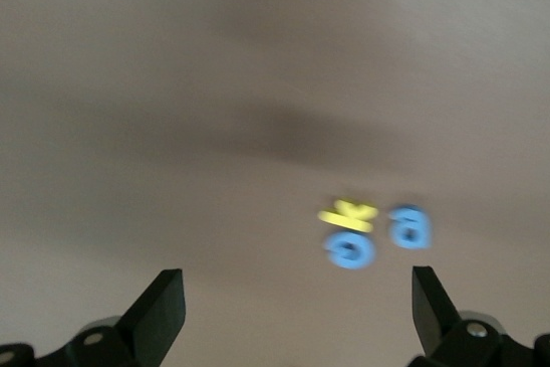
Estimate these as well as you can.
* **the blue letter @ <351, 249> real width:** 3.5 centimeters.
